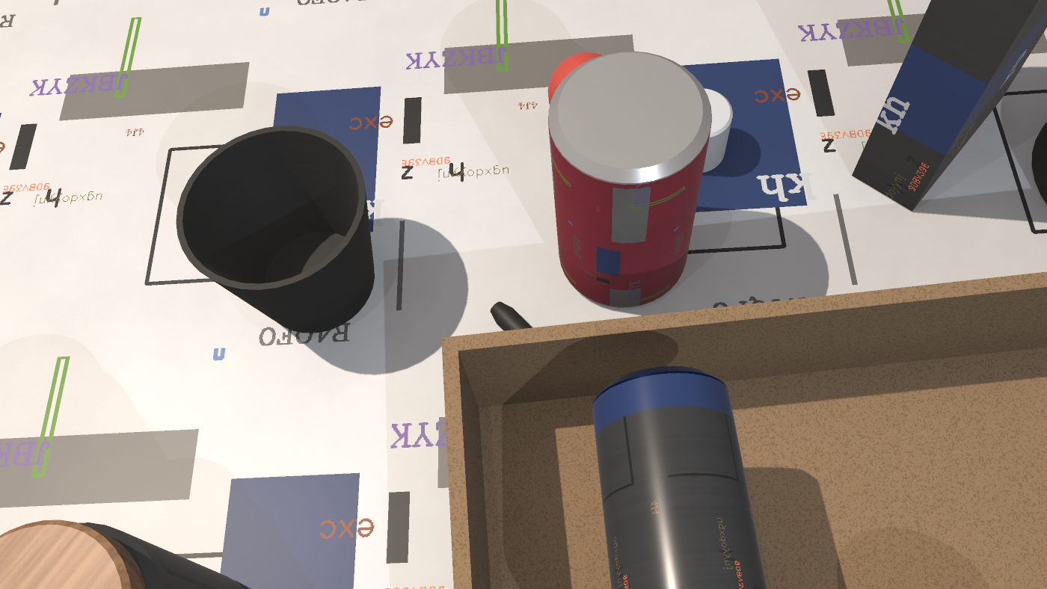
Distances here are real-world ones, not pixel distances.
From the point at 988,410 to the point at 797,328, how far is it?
4.43 inches

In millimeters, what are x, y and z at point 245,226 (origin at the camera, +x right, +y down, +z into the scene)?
(-141, -34, 456)

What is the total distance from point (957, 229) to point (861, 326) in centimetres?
12.0

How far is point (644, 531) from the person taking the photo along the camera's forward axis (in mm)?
304

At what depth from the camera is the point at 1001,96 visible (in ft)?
1.579

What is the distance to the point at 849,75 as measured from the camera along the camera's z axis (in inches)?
20.11

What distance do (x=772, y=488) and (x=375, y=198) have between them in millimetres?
256

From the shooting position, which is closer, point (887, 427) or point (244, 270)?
point (887, 427)

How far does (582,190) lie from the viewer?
0.367 m

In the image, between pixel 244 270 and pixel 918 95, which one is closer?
pixel 918 95

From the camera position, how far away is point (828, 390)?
16.83 inches

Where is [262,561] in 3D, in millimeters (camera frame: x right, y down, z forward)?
(-120, 123, 415)

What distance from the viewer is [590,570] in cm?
39.9

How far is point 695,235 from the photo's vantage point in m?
0.473

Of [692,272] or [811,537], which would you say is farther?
[692,272]

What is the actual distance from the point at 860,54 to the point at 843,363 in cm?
19.7

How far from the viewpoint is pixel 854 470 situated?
410 mm
